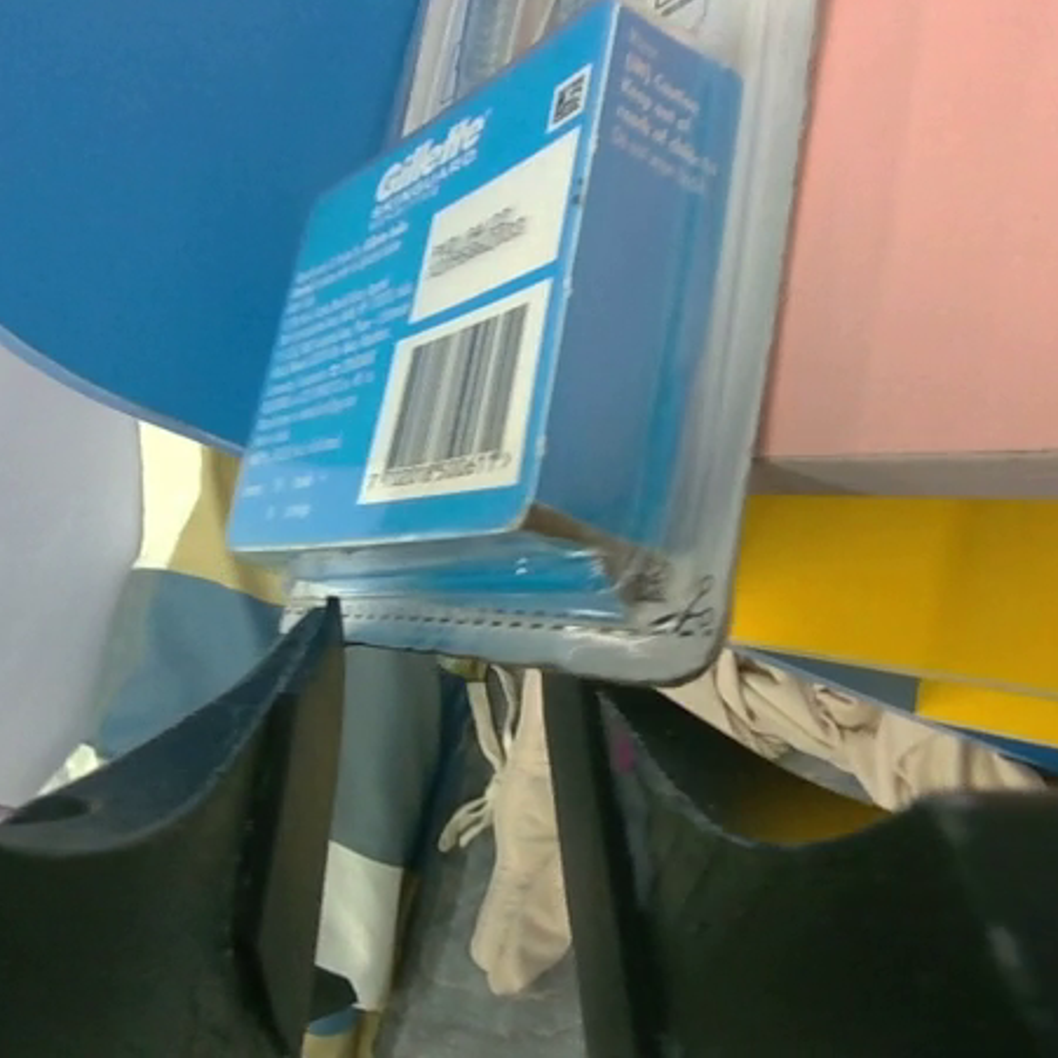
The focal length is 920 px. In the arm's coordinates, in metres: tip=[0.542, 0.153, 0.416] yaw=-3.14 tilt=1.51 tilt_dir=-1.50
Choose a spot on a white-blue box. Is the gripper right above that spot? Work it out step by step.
White-blue box: at (484, 371)
Spot straight below the gripper: (443, 625)
Error right in the picture ≈ 0.042 m
Error up in the picture ≈ 0.007 m
Picture right, in the arm's axes = (cos(yaw), sin(yaw)) = (cos(-3.14), sin(-3.14)) = (-1.000, -0.002)
Picture up, in the arm's axes = (-sin(yaw), cos(yaw)) = (0.002, -1.000)
Move = error right * picture right + error up * picture up = 0.042 * (-1.000, -0.002) + 0.007 * (0.002, -1.000) = (-0.042, -0.007) m
Target = tip + move = (0.542, 0.153) + (-0.042, -0.007) = (0.500, 0.146) m
Distance to move = sqrt((-0.042)^2 + (-0.007)^2) = 0.043 m
Lined up (within 0.02 m)? 0.043 >= 0.02, so no
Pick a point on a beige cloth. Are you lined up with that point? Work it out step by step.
Beige cloth: at (775, 711)
Spot straight below the gripper: (443, 625)
Error right in the picture ≈ -0.142 m (measured in the arm's xy plane; from this camera angle, the point appears right of the landing spot)
Error up in the picture ≈ 0.120 m (measured in the arm's xy plane; from this camera angle, the point appears below the landing spot)
Picture right, in the arm's axes = (cos(yaw), sin(yaw)) = (cos(-3.14), sin(-3.14)) = (-1.000, -0.002)
Picture up, in the arm's axes = (-sin(yaw), cos(yaw)) = (0.002, -1.000)
Move = error right * picture right + error up * picture up = -0.142 * (-1.000, -0.002) + 0.120 * (0.002, -1.000) = (0.142, -0.120) m
Target = tip + move = (0.542, 0.153) + (0.142, -0.120) = (0.684, 0.033) m
Distance to move = sqrt(0.142^2 + (-0.120)^2) = 0.186 m
Lined up (within 0.02 m)? 0.186 >= 0.02, so no
